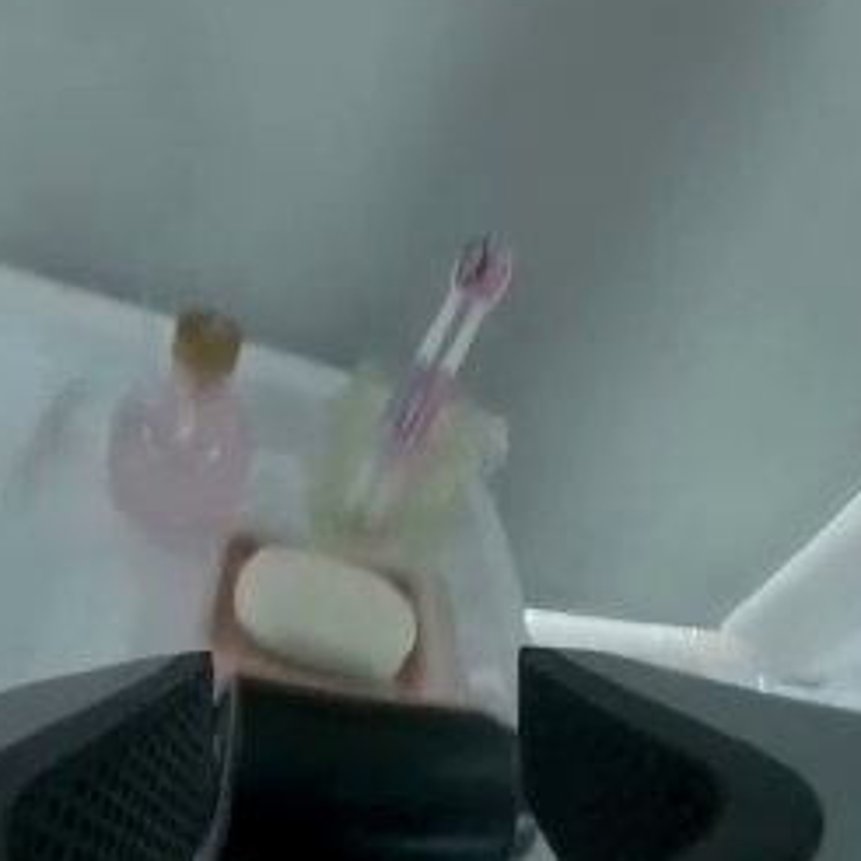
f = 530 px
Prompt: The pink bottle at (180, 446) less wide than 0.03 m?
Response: no

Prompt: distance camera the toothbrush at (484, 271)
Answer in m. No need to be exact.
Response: 0.28 m

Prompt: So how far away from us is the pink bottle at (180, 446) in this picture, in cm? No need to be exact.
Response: 25 cm

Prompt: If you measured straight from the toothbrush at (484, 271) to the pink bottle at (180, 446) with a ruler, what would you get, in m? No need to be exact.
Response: 0.19 m

